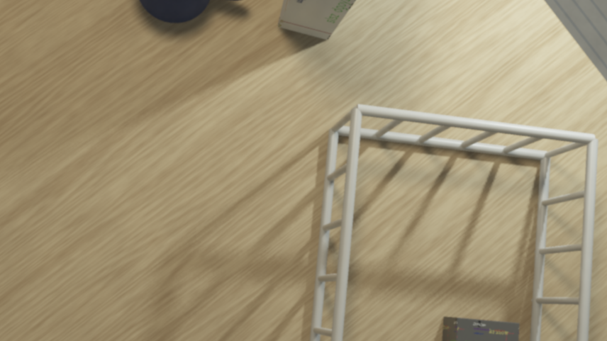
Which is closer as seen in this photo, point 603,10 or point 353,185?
point 353,185

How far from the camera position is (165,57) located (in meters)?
0.957

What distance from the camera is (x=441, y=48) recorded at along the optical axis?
1.006 meters

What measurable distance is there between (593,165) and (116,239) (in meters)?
0.460

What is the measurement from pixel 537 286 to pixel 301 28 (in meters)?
0.358

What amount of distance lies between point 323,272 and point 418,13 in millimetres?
293

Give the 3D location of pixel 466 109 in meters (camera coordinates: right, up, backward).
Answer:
(0.171, 0.064, -1.002)

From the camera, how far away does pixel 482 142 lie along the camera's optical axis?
39.37 inches

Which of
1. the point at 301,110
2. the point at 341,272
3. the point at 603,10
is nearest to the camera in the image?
the point at 341,272

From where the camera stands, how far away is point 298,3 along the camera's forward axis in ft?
2.933

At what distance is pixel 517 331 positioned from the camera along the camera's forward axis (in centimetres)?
93.4

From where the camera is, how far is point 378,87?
3.245ft

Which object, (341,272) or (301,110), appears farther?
(301,110)

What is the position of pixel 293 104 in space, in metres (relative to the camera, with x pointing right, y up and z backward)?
(-0.010, 0.067, -0.972)

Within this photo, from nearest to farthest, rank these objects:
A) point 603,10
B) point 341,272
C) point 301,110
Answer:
point 341,272
point 301,110
point 603,10

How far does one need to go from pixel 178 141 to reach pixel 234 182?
69 mm

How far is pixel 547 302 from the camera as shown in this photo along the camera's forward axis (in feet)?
3.110

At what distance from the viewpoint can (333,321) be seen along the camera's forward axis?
0.833 meters

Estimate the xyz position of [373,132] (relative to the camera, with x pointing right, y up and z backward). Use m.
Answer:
(0.071, 0.038, -0.970)

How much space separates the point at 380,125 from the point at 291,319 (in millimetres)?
218

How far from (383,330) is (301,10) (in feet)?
1.078

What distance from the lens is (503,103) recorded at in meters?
1.009
